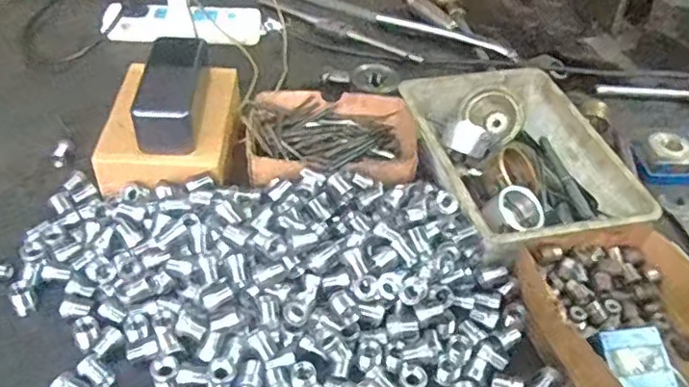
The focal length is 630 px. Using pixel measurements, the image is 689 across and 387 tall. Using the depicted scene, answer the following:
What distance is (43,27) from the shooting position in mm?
822

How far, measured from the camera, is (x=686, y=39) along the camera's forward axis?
39.49 inches

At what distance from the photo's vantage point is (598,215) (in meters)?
0.613

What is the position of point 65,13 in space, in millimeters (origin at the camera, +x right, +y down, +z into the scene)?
(-372, -240, 847)

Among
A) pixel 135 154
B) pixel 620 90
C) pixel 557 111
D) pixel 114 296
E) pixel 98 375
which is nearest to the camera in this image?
pixel 98 375

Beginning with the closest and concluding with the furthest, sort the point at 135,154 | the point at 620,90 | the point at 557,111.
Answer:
the point at 135,154 < the point at 557,111 < the point at 620,90

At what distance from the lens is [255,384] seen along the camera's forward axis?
1.535ft

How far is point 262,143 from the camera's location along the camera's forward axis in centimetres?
64.1

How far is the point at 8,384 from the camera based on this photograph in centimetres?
47.6

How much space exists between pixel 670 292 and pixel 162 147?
475 mm

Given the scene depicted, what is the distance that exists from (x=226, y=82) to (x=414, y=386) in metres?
0.381

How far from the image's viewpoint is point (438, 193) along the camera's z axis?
61.3 centimetres

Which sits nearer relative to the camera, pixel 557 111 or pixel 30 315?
pixel 30 315

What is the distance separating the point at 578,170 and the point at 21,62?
66.8 cm

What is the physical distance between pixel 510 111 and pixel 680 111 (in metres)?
0.263

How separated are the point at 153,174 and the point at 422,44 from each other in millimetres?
452

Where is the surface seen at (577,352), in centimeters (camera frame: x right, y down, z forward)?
(17.7, 12.1, 48.2)

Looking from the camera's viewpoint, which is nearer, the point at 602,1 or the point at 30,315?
the point at 30,315

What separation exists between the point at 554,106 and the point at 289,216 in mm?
335

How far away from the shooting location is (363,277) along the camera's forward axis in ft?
1.682

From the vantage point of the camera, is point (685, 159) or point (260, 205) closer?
point (260, 205)

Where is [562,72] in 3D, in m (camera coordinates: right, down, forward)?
(0.292, -0.162, 0.850)

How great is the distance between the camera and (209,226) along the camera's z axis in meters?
0.540
